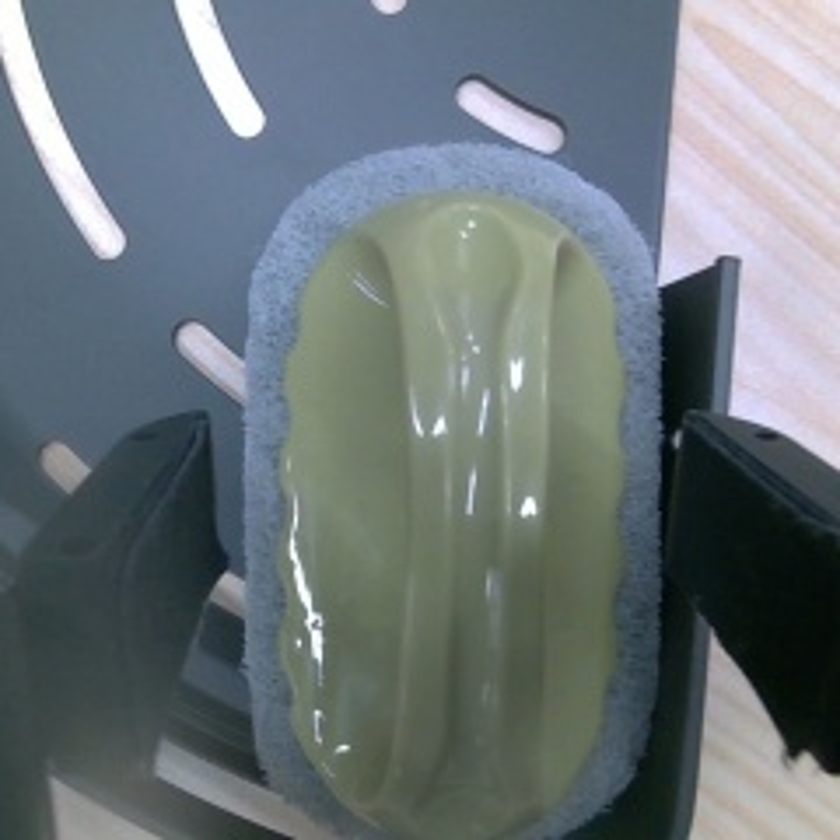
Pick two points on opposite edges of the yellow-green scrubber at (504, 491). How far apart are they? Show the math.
Real size ≈ 6.8 cm
Endpoints: (246, 491), (656, 491)
Apparent size = 656 - 246 = 410 px
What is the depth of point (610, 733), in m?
0.141
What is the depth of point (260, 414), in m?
0.125
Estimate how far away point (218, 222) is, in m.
0.167
